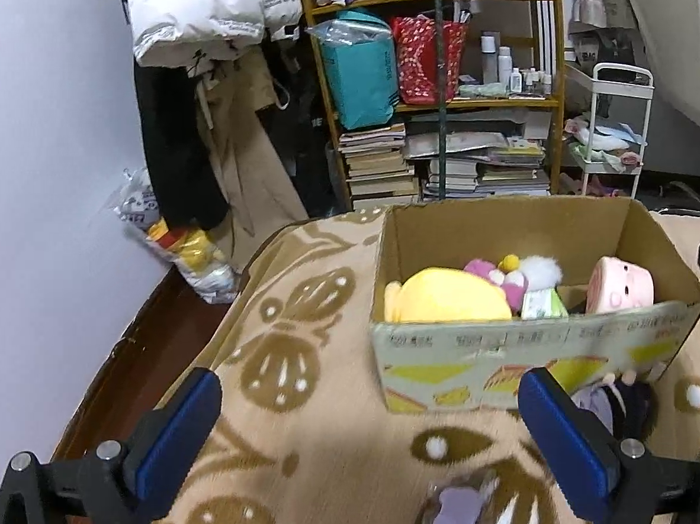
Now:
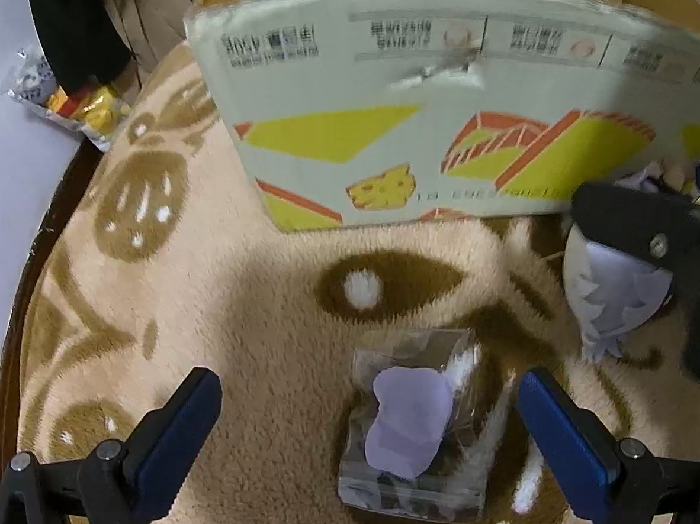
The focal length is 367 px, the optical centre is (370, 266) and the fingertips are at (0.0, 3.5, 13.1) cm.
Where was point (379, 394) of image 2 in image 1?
[442, 502]
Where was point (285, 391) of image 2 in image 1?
[386, 499]
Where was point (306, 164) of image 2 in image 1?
[415, 384]
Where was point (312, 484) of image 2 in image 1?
out of view
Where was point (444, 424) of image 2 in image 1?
[476, 518]
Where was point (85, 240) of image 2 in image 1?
[232, 387]
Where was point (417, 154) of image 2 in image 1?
[472, 382]
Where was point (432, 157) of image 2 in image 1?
[479, 383]
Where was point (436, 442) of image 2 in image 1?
out of view
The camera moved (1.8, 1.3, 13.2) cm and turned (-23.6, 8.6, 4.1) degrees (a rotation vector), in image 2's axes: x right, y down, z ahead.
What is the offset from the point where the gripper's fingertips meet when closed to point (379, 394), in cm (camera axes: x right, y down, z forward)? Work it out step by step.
Same point in image 1: (442, 502)
Lens distortion: too large to triangulate
Depth by eye ≈ 13.1 cm
Right of the camera ≈ 0.3 cm
Down from the camera ≈ 4.8 cm
Offset = (right, down, depth) - fingertips = (0.3, 4.8, 13.1) - (0.0, 3.5, 13.1) = (0.3, 1.3, 0.0) cm
Between the fingers? maybe
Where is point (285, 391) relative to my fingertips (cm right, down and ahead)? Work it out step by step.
Same point in image 1: (386, 499)
Lens distortion: too large to triangulate
Depth by eye ≈ 14.4 cm
Right of the camera ≈ -3.6 cm
Down from the camera ≈ 5.2 cm
Offset = (right, down, depth) - fingertips = (-3.6, 5.2, 14.4) - (0.0, 3.5, 13.1) = (-3.6, 1.7, 1.3) cm
Between the fingers? no
